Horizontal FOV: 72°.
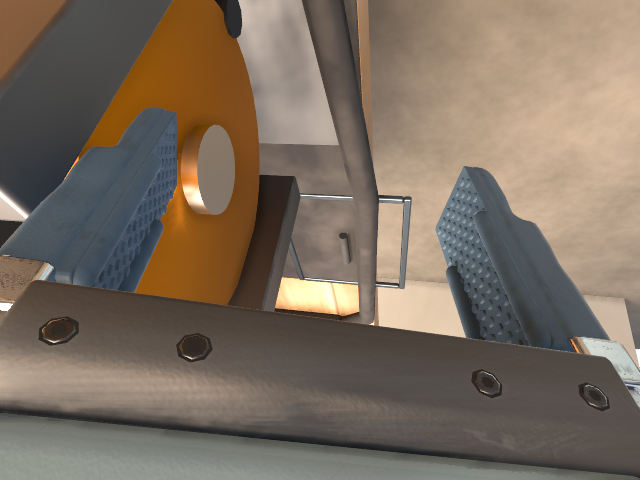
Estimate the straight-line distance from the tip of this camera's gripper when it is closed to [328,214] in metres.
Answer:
0.336

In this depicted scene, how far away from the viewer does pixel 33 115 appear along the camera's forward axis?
9.6cm

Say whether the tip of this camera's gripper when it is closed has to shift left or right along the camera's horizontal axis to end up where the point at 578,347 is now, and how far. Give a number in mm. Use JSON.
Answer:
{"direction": "right", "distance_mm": 53}

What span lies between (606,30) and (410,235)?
3.326 ft

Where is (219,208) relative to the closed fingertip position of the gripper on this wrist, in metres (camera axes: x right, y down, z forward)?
(-0.050, 0.006, 0.071)

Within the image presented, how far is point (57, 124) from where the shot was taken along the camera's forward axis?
0.103 meters

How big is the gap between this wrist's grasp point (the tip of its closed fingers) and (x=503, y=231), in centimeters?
6.3

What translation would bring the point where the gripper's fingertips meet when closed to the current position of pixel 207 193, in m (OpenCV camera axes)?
(-0.053, 0.000, 0.056)

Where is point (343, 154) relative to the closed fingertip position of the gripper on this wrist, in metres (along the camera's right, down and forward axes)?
(0.021, -0.052, 0.232)

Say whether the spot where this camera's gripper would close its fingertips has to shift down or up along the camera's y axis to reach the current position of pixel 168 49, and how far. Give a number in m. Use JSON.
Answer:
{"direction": "up", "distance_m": 0.056}

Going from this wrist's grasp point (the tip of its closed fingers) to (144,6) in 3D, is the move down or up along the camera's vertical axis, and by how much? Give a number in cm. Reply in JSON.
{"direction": "up", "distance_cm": 4.8}

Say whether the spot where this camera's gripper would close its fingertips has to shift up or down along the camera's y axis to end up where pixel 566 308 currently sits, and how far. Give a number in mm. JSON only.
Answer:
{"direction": "down", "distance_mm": 38}

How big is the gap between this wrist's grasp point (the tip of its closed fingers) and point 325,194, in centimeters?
30.8

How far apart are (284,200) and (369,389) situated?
0.835 feet

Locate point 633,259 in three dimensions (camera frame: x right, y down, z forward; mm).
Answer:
(1266, 79, 1773)

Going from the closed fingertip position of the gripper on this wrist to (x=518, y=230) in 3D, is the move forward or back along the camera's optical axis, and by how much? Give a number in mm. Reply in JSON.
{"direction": "back", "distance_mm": 31}

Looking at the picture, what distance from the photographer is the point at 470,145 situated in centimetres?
140.4

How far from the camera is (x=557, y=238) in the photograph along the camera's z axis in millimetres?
1737

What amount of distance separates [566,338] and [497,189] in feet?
0.194

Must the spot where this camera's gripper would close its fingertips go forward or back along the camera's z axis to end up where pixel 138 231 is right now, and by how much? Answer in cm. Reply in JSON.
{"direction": "back", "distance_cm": 3.5}
